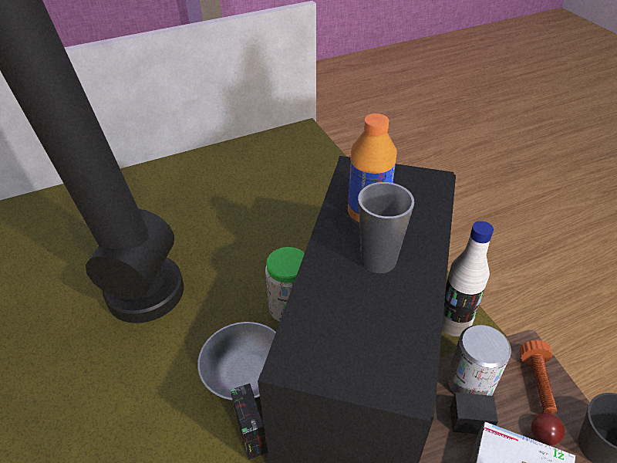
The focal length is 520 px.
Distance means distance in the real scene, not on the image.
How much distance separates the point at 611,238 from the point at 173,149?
1.650 meters

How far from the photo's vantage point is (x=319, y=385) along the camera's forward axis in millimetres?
553

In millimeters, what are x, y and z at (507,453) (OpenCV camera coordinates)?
(264, 293, 692)

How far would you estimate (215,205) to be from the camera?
45.55 inches

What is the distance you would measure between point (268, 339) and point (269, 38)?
0.712m

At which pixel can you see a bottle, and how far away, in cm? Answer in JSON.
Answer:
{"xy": [467, 281], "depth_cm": 80.7}

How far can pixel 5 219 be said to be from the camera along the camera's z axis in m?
1.131

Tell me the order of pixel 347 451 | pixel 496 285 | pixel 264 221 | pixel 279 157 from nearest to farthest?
pixel 347 451
pixel 264 221
pixel 279 157
pixel 496 285

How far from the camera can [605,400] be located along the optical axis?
0.745m

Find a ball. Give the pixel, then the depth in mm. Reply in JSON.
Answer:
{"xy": [547, 428], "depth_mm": 741}

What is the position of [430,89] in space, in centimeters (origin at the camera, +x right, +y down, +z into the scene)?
(65.4, -75.7, 279.7)

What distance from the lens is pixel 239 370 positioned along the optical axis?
855mm

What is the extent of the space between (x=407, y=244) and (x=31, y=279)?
2.418 feet

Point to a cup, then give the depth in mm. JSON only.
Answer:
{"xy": [382, 229], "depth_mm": 601}

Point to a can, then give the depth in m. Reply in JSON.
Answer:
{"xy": [478, 360], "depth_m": 0.743}

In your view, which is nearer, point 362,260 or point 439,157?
point 362,260

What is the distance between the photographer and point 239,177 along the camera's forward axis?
1.229 m

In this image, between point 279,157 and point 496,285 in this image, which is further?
point 496,285

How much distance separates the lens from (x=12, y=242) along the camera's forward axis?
1079mm

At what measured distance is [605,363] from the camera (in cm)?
159.4

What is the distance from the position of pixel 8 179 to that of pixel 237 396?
0.784 meters
